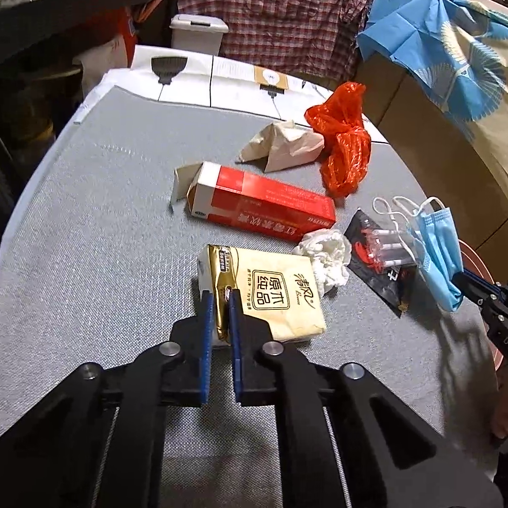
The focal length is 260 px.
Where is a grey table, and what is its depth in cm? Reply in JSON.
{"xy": [85, 253], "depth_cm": 15.4}
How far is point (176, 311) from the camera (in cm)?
15.0
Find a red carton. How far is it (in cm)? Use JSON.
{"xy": [263, 206], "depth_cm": 18.0}
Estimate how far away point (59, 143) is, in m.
0.208
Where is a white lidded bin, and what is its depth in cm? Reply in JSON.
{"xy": [198, 33], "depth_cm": 66.8}
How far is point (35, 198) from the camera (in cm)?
15.6
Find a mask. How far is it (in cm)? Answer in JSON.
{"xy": [438, 253], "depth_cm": 16.7}
